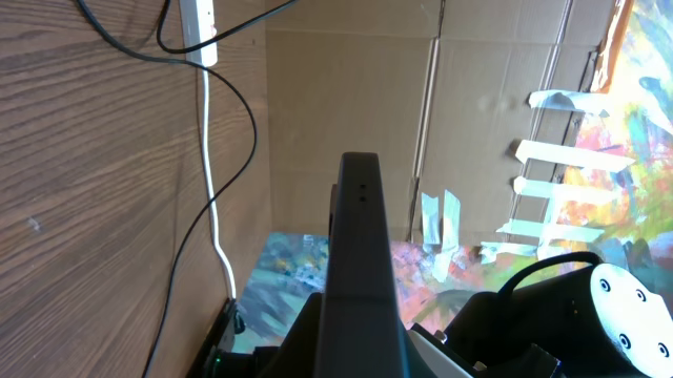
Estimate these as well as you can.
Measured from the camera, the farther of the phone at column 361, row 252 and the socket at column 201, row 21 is the socket.
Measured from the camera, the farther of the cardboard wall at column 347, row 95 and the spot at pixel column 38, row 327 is the cardboard wall at column 347, row 95.
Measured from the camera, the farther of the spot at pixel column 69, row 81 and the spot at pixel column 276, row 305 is the spot at pixel column 276, row 305.
